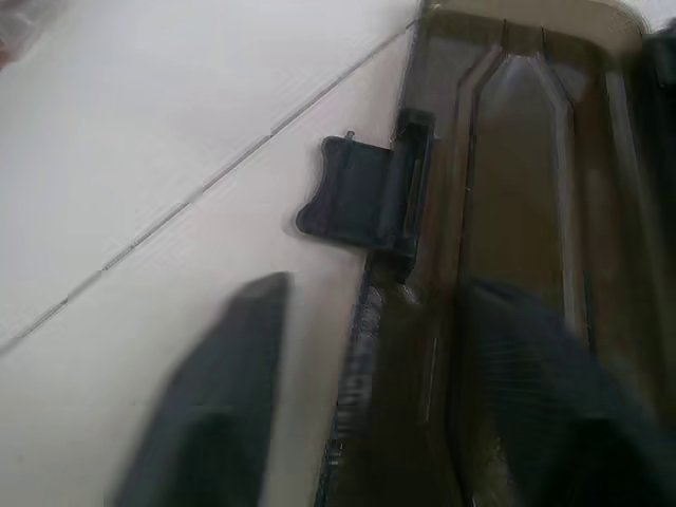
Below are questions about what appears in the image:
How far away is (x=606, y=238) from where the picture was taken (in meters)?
0.118

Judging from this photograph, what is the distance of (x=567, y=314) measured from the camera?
0.336ft

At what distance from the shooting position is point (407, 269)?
0.107 meters

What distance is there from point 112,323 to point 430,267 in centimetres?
7.7

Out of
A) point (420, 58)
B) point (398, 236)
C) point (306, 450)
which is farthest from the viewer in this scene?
point (420, 58)

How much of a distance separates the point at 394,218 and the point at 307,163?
29 mm

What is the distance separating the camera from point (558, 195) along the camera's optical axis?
0.123 m

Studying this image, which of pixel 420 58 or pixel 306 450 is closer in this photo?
pixel 306 450

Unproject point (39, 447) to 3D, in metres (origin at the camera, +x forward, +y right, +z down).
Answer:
(0.081, -0.059, 0.038)

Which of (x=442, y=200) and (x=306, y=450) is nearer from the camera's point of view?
(x=306, y=450)

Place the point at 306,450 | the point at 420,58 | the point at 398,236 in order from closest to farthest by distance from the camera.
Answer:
the point at 306,450, the point at 398,236, the point at 420,58

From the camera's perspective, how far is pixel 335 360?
96 mm

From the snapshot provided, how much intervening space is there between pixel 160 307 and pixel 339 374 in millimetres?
44

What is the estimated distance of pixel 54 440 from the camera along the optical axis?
3.22 inches

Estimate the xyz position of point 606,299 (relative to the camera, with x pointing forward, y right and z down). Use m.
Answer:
(0.108, 0.069, 0.011)

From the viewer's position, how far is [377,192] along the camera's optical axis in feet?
0.376

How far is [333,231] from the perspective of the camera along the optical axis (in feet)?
0.356

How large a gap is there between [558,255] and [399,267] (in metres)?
0.044

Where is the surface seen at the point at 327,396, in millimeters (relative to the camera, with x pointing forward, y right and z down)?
(93, -3, 31)

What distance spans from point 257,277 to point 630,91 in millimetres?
139

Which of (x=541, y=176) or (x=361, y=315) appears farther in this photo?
(x=541, y=176)

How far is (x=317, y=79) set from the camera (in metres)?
0.132

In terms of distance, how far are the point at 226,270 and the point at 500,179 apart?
0.270 ft
